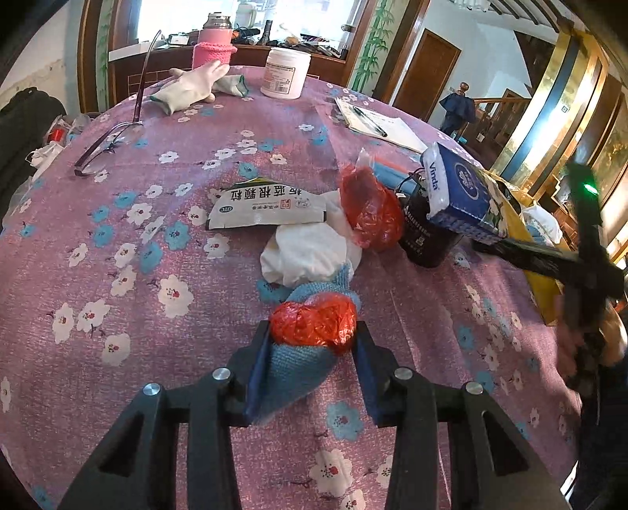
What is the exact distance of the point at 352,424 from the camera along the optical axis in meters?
0.10

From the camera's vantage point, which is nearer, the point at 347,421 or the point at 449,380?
the point at 347,421

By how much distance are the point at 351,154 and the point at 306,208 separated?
0.18 m

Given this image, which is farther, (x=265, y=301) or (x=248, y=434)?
(x=265, y=301)

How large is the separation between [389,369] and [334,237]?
3.25 inches

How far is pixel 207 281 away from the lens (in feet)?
0.44

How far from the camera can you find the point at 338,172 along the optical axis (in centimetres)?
24.3

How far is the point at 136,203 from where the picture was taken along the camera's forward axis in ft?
0.51

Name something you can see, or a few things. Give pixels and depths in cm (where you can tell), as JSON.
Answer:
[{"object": "tabletop", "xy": [196, 298], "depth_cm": 12.6}, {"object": "pink flask", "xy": [214, 43]}, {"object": "white glove", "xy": [192, 86], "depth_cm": 26.9}, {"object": "white tub", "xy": [285, 73], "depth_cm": 34.5}]

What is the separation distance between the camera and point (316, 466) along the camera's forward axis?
0.283ft

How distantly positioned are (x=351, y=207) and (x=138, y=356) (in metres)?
0.15

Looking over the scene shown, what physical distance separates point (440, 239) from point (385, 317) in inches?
3.06

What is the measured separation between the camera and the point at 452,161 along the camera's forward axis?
125mm

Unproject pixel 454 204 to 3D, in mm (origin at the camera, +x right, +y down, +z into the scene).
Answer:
(81, -34, 118)

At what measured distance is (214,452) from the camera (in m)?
0.04

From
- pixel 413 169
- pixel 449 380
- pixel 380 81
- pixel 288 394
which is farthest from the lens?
pixel 380 81

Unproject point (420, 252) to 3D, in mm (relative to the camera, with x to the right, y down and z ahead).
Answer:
(87, -10, 182)

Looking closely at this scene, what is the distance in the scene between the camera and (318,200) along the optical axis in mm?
154
